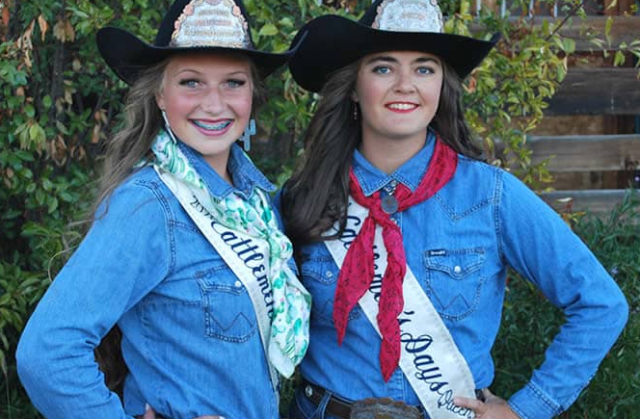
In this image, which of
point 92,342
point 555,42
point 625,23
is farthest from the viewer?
point 625,23

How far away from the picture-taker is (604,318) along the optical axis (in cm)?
251

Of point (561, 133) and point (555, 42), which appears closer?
point (555, 42)

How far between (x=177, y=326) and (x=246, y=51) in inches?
28.0

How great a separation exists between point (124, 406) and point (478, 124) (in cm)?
187

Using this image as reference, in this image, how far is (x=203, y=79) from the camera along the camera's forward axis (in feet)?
8.00

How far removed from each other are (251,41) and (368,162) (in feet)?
1.64

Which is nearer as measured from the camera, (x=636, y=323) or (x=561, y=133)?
(x=636, y=323)

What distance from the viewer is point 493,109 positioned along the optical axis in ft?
12.9

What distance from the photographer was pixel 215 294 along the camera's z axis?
2.31 meters

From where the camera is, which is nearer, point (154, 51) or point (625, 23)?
point (154, 51)

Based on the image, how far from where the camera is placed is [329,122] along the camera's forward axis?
9.36 ft

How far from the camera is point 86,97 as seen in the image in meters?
4.05

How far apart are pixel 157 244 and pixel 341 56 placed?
0.84 m

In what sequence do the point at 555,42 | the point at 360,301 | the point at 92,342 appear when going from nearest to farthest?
1. the point at 92,342
2. the point at 360,301
3. the point at 555,42

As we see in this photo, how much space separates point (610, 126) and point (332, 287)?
452cm

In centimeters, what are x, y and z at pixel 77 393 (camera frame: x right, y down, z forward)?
(-53, 40, 206)

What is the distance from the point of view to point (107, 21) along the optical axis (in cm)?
333

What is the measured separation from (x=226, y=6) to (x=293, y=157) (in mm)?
1580

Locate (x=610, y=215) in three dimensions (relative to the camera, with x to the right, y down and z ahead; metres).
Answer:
(1.61, 0.03, 5.30)

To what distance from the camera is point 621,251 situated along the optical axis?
15.6 ft

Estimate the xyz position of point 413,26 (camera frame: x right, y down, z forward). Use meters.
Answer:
(0.25, -0.50, 2.59)

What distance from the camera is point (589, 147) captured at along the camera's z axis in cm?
596
